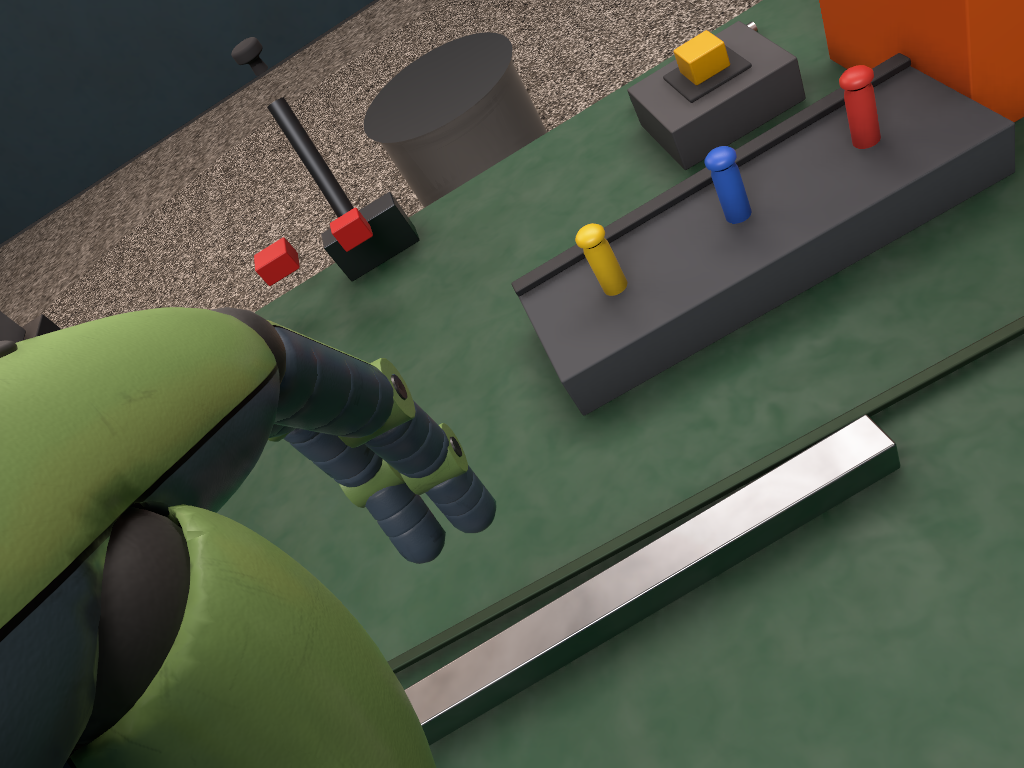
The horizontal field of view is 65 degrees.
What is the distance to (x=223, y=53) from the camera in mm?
4325

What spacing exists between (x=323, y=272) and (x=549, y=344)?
0.456 meters

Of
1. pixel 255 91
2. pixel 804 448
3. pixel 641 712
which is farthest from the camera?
pixel 255 91

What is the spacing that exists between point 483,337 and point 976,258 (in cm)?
43.6

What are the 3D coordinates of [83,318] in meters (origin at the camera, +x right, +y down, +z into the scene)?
(-1.860, -0.284, 3.488)

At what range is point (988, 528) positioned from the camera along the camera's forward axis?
1.614ft

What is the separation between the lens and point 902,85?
27.31 inches

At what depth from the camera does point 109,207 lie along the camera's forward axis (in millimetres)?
4210

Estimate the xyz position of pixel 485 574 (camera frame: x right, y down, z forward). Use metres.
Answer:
(-0.021, 0.151, 0.636)

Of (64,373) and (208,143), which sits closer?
(64,373)

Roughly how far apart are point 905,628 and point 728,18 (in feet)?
8.589

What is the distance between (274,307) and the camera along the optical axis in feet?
3.403

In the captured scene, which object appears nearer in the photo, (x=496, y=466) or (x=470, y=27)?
(x=496, y=466)

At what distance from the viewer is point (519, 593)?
23.46 inches

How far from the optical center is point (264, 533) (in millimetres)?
780

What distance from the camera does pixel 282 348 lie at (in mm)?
132

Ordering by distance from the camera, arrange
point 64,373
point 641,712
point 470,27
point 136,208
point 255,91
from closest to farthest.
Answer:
point 64,373 < point 641,712 < point 470,27 < point 136,208 < point 255,91

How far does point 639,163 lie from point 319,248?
2240 mm

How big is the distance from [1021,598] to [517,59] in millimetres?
3058

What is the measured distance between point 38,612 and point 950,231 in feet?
2.325

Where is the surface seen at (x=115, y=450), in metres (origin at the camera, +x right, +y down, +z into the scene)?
(-0.039, 0.006, 0.078)

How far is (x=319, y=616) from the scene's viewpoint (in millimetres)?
84
